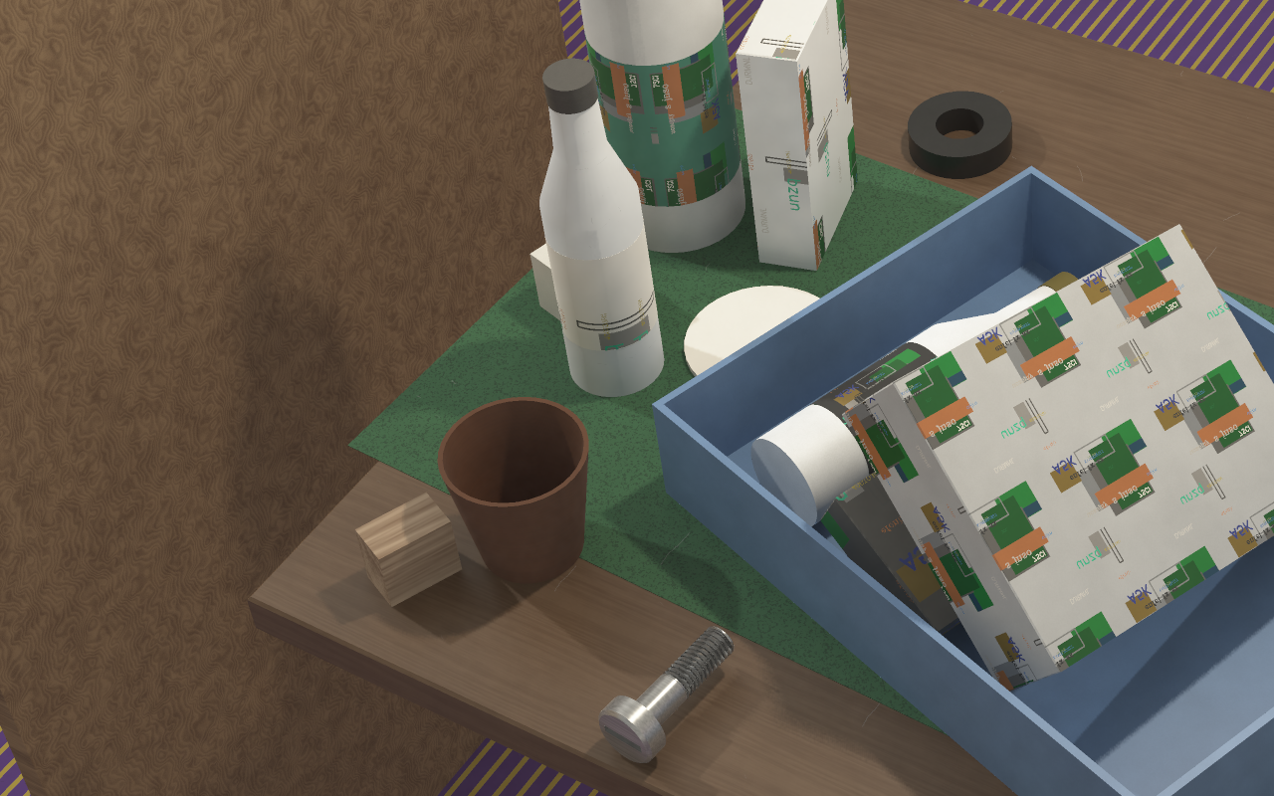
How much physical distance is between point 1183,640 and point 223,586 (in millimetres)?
857

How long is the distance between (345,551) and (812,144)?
0.39 m

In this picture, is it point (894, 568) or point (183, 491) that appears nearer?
point (894, 568)

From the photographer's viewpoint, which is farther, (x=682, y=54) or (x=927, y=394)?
(x=682, y=54)

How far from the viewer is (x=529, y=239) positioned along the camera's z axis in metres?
2.34

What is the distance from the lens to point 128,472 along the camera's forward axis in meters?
1.99

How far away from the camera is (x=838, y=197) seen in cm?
181.9

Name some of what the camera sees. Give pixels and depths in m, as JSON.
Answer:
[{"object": "box", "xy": [797, 126], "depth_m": 1.717}]

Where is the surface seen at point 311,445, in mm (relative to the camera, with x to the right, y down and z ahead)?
(-254, 37, 2174)

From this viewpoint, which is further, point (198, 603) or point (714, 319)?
point (198, 603)

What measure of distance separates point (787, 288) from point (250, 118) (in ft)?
1.43

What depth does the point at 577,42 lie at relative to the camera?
3304 mm

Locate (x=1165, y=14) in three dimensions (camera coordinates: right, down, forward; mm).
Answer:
(608, -442, 3212)

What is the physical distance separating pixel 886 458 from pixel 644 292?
0.26 metres

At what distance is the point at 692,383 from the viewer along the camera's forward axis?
1631mm

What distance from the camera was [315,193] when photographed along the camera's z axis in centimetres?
206.9

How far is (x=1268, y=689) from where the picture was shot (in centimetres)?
151.4

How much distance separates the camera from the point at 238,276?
202.4cm
